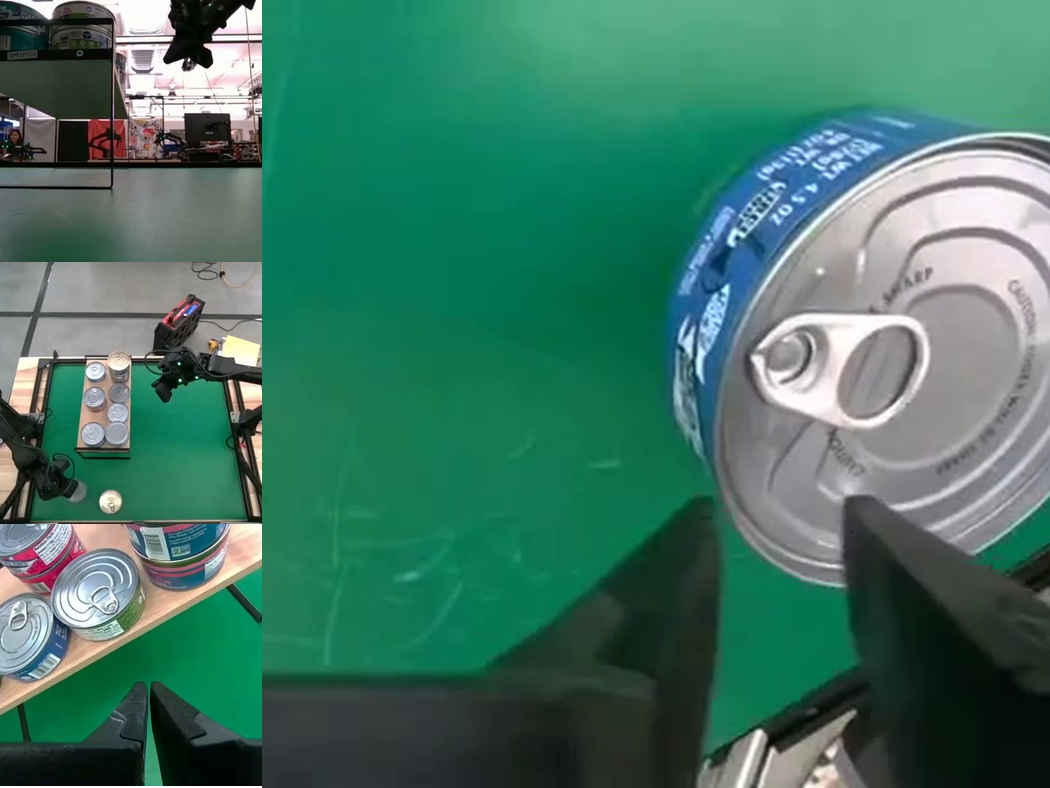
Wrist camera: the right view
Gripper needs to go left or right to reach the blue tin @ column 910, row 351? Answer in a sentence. From the hand's current position, the blue tin @ column 910, row 351 is to the right.
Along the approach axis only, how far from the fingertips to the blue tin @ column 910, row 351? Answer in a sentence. Only counting the approach direction, the blue tin @ column 910, row 351 is forward of the fingertip plane by 13 mm.
